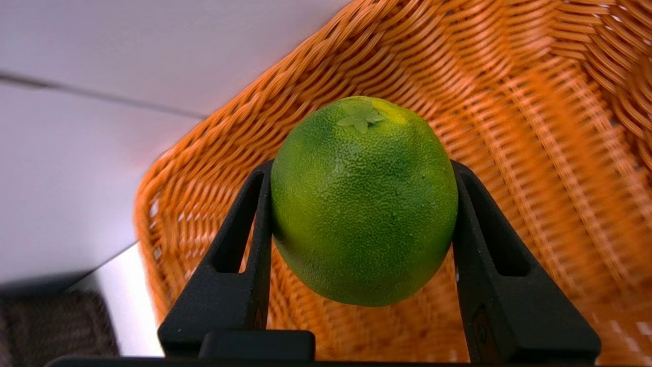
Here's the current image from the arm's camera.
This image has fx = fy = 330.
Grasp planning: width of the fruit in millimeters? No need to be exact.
57 millimetres
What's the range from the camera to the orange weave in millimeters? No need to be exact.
173 millimetres
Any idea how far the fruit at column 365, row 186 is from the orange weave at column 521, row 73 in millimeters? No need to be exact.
138 millimetres
